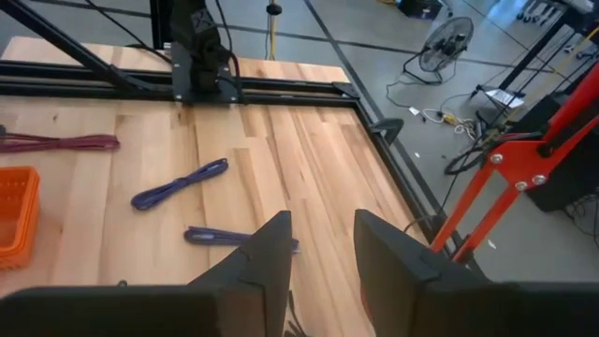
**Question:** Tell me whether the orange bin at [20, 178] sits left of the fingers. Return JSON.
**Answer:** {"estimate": true}

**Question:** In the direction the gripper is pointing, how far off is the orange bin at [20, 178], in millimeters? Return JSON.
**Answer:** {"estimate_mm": 248}

